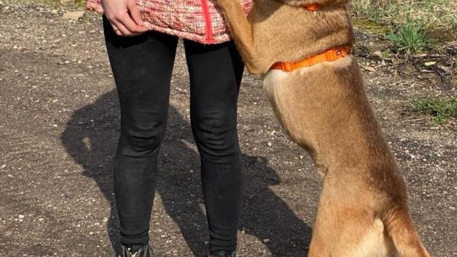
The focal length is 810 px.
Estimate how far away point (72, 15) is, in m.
7.668
